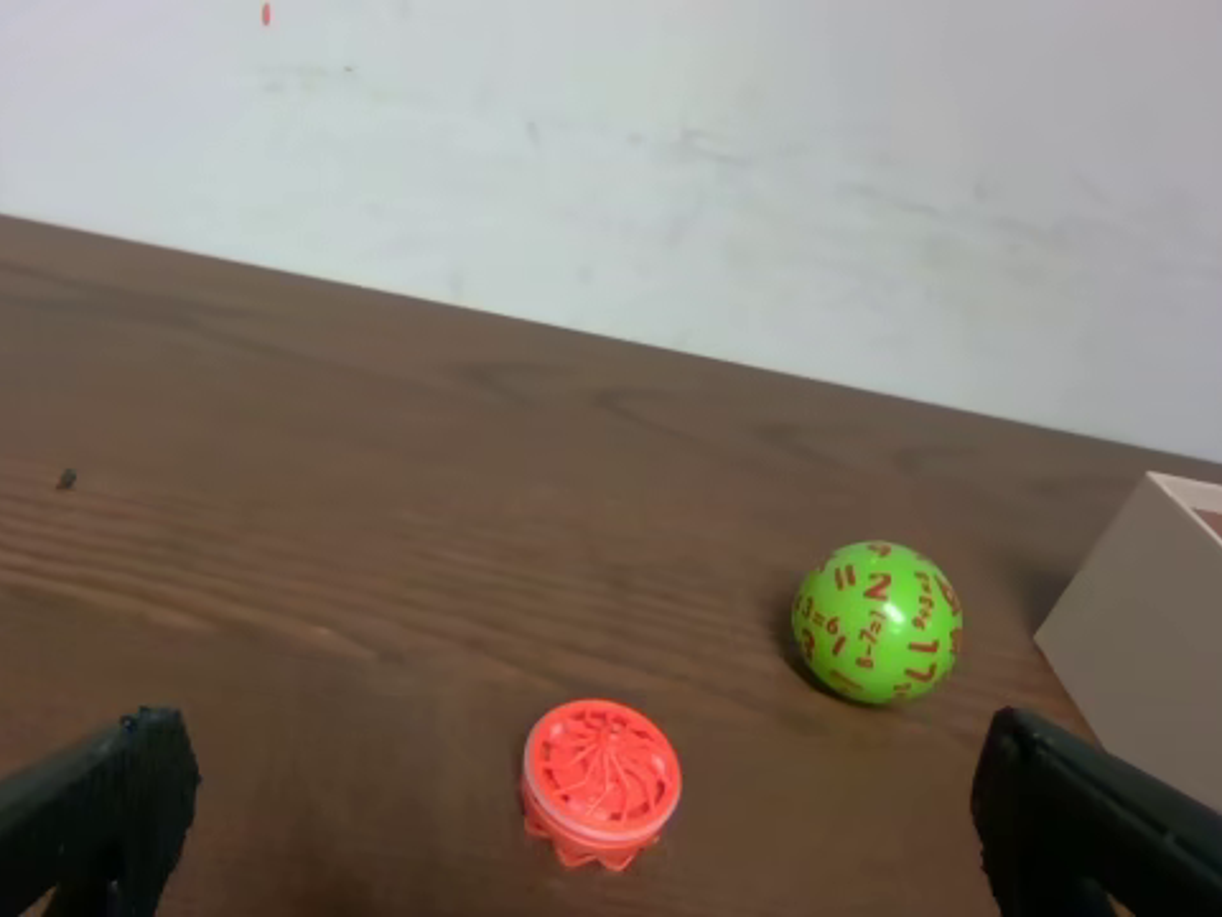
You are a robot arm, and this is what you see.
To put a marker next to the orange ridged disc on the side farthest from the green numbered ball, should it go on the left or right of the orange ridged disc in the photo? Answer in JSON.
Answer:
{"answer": "left"}
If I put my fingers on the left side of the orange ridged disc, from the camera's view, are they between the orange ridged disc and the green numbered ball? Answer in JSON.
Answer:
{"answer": "no"}
